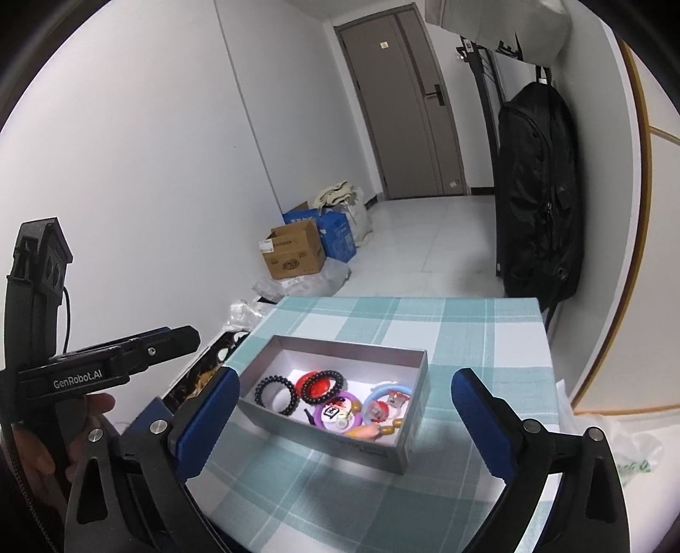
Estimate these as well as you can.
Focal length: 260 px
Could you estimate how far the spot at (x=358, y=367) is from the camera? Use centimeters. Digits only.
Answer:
27.1
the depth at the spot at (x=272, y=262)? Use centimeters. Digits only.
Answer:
124.2
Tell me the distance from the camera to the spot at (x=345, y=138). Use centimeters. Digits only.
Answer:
200.0
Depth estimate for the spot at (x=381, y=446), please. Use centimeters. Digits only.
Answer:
15.7
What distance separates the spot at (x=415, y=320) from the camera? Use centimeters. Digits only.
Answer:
35.2
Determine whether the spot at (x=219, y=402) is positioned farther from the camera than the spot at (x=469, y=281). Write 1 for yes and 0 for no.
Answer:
0
